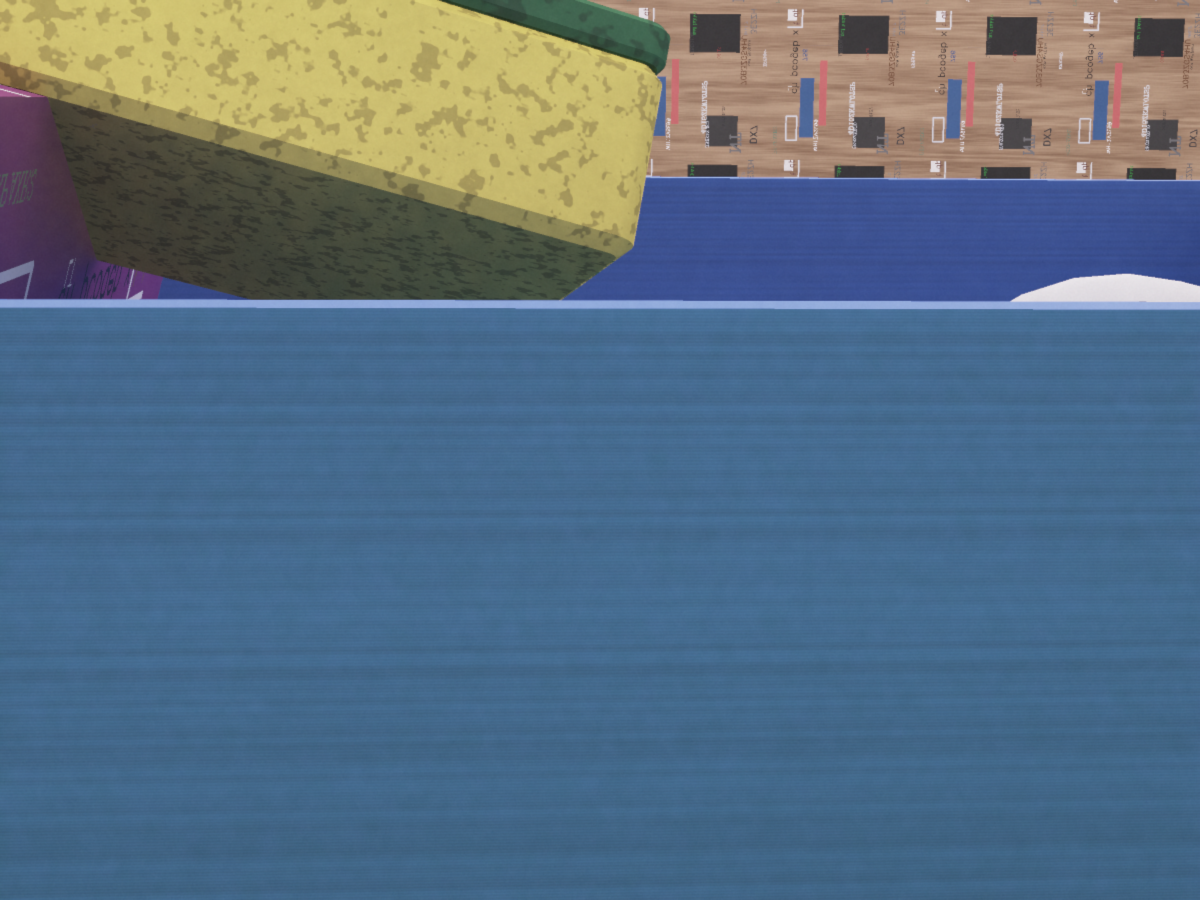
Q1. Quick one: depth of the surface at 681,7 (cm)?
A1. 380.2 centimetres

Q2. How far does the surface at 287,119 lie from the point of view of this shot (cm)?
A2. 25.4 centimetres

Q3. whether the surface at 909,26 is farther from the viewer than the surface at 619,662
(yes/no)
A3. yes

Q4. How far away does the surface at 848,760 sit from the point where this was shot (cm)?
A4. 17.4 centimetres

